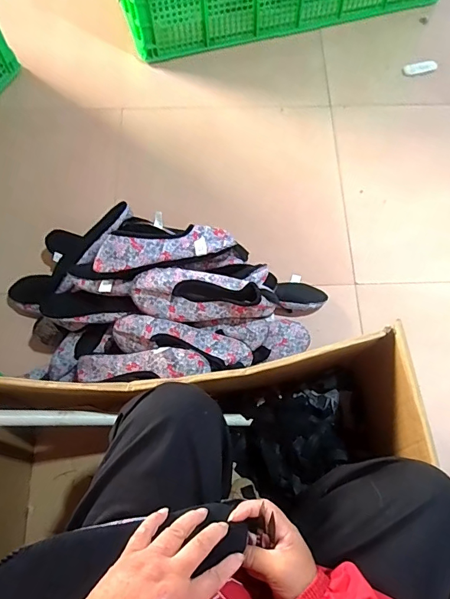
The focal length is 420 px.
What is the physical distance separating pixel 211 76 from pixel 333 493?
130.1cm

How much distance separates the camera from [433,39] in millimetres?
1506

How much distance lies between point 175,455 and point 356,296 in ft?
2.376

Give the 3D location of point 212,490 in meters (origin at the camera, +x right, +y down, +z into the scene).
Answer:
(-0.015, 0.234, 0.480)

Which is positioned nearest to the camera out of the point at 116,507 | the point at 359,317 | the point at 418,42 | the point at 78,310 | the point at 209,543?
the point at 209,543

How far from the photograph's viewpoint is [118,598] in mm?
311

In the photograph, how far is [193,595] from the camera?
1.066 ft

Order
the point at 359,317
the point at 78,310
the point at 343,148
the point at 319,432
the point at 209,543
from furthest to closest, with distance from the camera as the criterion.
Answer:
1. the point at 343,148
2. the point at 359,317
3. the point at 78,310
4. the point at 319,432
5. the point at 209,543

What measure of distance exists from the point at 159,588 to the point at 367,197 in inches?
43.26

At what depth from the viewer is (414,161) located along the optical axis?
4.195ft

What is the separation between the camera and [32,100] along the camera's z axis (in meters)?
1.353

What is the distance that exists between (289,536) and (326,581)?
0.188 ft

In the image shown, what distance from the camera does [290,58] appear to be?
1.460 m

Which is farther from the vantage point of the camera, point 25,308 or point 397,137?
point 397,137

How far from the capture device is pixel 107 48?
1.485 meters

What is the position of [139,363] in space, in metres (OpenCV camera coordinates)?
(-0.152, 0.124, 0.773)

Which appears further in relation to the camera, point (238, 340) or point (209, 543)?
point (238, 340)

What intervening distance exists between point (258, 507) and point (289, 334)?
1.514 feet

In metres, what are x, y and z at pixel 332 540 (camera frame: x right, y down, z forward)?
(0.129, 0.290, 0.452)

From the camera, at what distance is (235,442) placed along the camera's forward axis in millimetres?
843

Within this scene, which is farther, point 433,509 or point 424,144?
point 424,144

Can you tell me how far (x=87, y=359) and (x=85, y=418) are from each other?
142 millimetres

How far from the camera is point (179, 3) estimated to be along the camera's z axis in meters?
1.373
